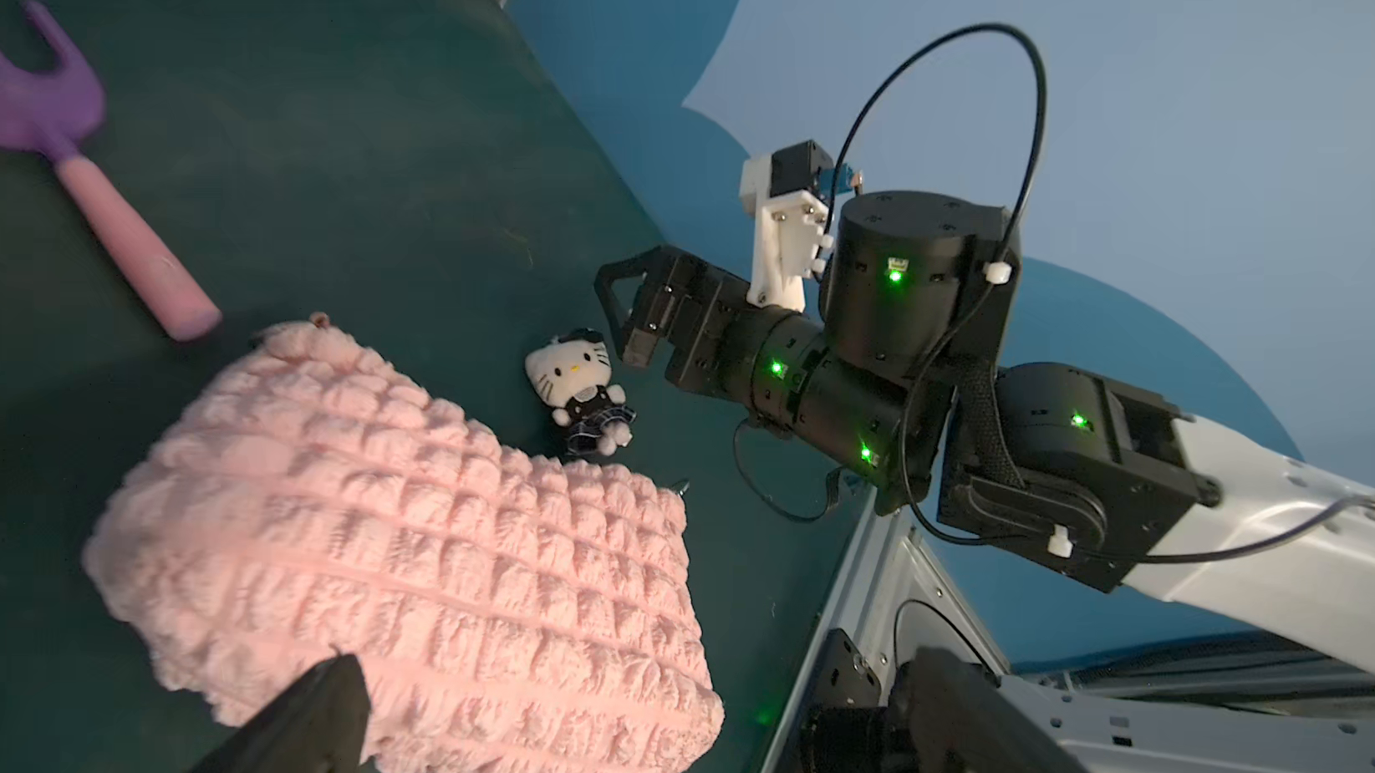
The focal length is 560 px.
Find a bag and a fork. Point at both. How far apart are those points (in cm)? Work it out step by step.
Bag: pixel (411, 546), depth ~ 20.8 cm
Fork: pixel (20, 103), depth ~ 28.6 cm
Offset in the image plane ~ 29.8 cm
Depth offset = 28.6 - 20.8 = 7.8 cm
Distance = sqrt(offset in the image plane**2 + depth offset**2) = sqrt(29.8**2 + 7.8**2) = 30.8 cm
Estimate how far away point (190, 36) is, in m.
0.375
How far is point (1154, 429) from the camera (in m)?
0.240
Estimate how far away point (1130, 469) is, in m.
0.217
